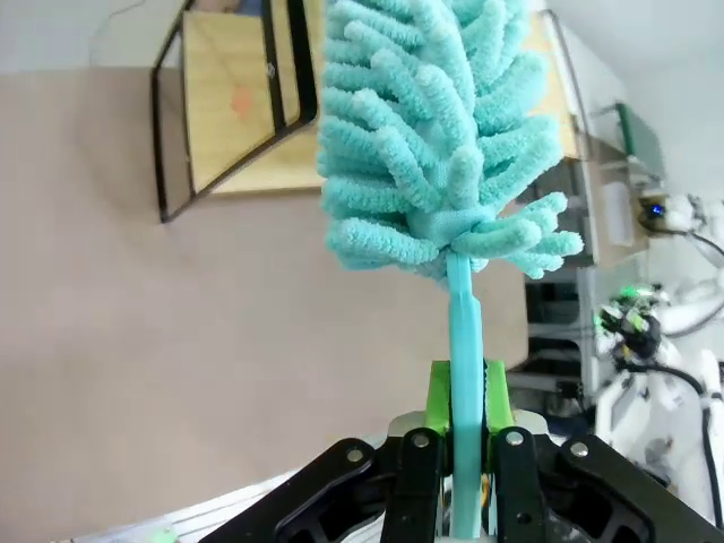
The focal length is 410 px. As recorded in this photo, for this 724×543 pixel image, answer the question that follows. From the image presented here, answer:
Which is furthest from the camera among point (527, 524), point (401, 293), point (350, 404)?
point (401, 293)

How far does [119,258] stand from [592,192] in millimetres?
1803

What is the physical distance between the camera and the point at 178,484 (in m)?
0.463

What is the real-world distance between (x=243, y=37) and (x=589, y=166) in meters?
1.711

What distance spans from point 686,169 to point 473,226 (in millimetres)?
3489

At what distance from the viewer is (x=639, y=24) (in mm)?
1827

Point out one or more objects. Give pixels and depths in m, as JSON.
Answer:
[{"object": "shelf", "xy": [232, 102], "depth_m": 0.368}, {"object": "duster handle", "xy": [463, 328], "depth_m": 0.119}]

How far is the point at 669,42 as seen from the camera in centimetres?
191.1

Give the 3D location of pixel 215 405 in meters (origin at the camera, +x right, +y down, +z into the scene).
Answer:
(-0.197, 0.171, 0.507)

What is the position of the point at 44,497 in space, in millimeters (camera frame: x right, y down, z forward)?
(-397, 274, 345)

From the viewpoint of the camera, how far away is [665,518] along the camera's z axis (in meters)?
0.061

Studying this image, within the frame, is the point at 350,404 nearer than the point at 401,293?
Yes

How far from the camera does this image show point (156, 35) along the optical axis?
47.45 inches

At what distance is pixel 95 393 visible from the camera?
40.9cm

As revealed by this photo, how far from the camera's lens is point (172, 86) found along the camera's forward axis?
1.554 feet

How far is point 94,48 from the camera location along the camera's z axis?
1.049 meters

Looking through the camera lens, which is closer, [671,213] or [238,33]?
[238,33]

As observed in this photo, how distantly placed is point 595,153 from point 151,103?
1.855 m
